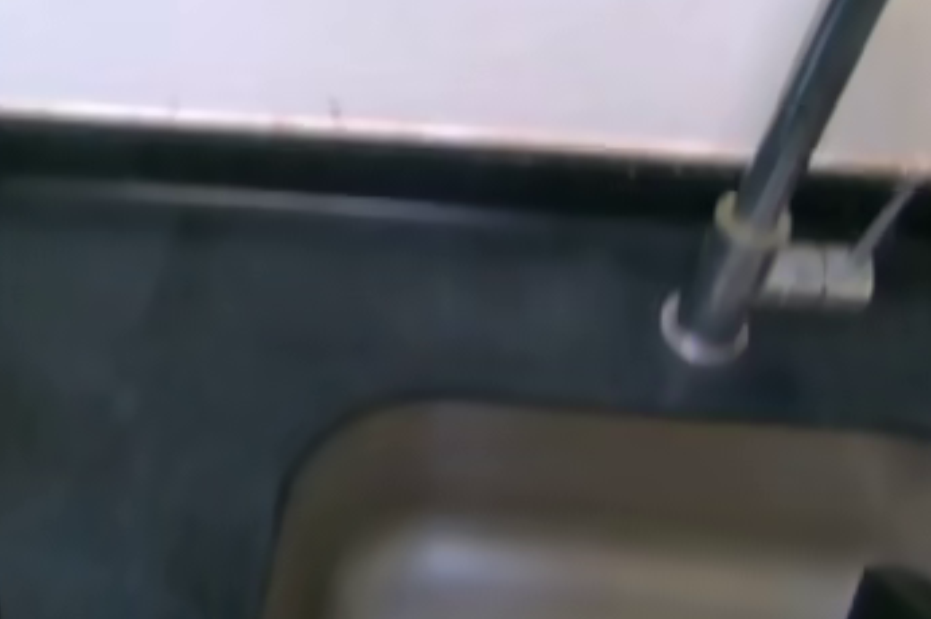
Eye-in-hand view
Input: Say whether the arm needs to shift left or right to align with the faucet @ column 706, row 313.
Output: right
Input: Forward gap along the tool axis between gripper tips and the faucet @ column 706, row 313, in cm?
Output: 34.1
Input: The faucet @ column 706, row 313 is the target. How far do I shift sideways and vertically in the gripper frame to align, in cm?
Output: 14.2 right, 15.9 down
